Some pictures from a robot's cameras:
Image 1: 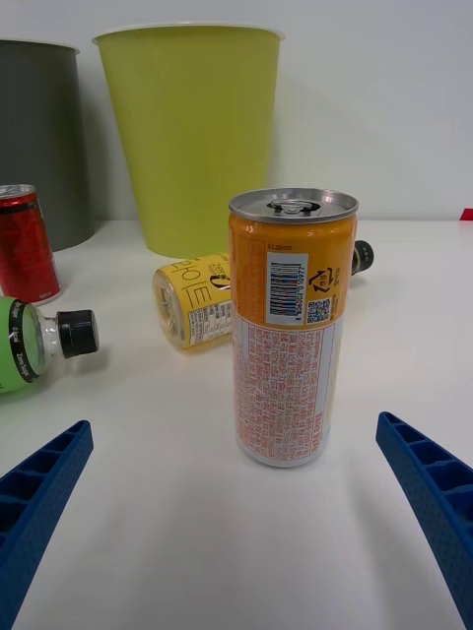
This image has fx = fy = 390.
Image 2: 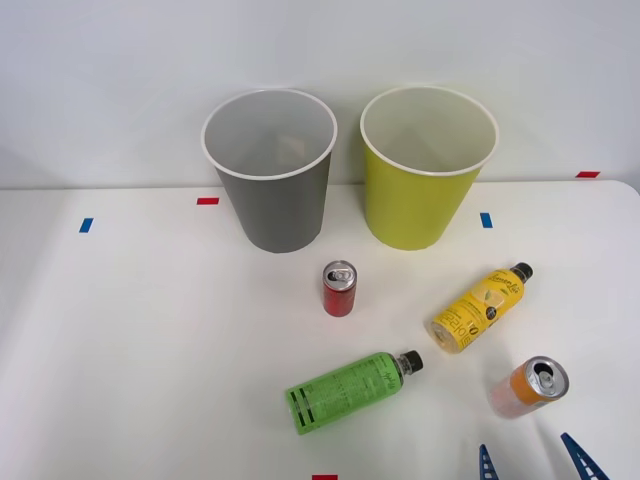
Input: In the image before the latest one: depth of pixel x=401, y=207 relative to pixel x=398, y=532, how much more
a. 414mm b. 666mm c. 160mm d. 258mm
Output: a.
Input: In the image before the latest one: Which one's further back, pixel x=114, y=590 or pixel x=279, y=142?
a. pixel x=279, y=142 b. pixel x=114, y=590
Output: a.
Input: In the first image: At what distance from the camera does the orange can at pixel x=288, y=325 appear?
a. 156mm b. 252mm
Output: a.
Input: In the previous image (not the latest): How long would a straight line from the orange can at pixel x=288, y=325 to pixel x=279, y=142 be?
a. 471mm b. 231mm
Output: a.
